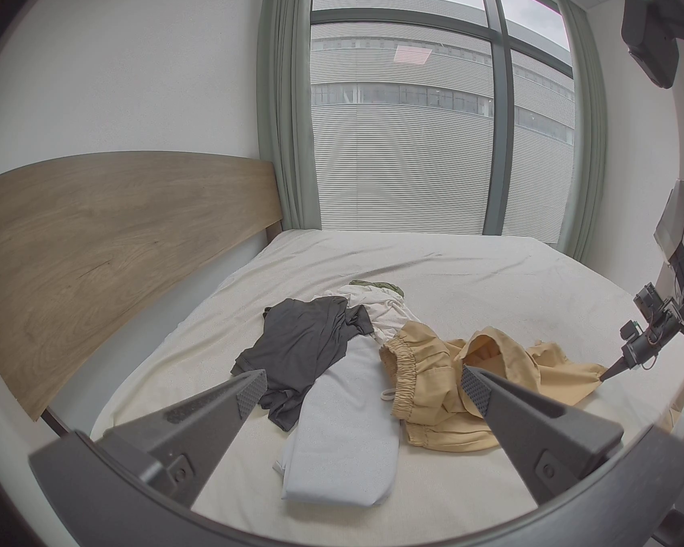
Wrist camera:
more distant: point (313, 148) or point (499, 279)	Point (313, 148)
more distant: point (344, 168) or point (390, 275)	Point (344, 168)
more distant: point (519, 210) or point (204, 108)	Point (519, 210)
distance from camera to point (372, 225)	1.51 m
